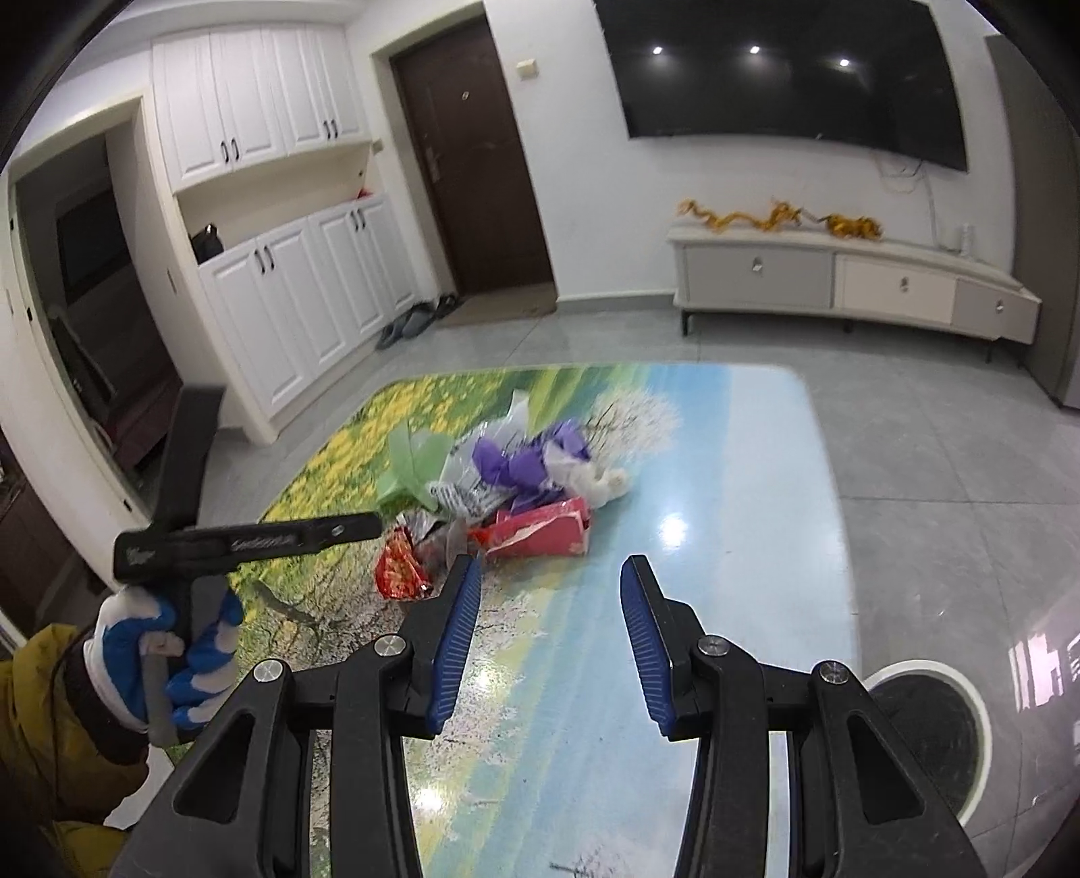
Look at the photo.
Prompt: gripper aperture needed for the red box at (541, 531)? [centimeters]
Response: I'd say 3.3 cm.

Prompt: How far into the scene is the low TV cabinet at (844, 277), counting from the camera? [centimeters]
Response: The low TV cabinet at (844, 277) sits about 115.1 cm away.

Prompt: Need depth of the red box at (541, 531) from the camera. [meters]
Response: About 0.279 m.

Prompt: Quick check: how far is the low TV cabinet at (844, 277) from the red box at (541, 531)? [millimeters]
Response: Roughly 1590 mm in a straight line.

